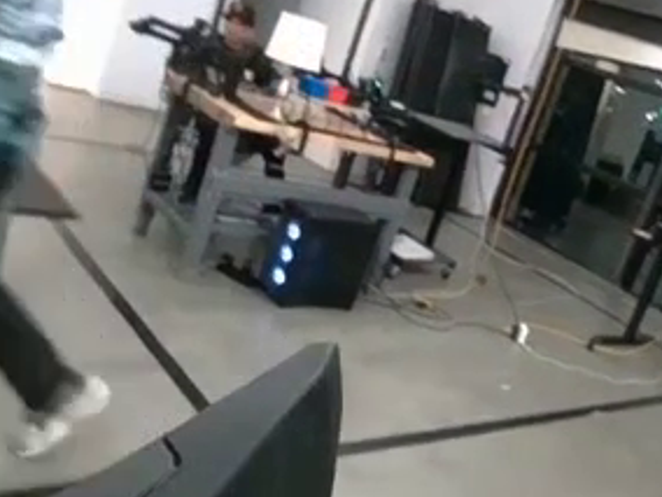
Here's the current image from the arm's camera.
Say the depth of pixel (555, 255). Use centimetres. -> 573.0 cm
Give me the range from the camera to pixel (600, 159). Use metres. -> 5.494 m
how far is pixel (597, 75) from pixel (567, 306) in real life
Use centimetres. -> 180.1 cm
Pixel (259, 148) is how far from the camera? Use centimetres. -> 394.4 cm
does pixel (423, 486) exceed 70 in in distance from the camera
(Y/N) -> Y
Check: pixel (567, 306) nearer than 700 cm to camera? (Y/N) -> Y
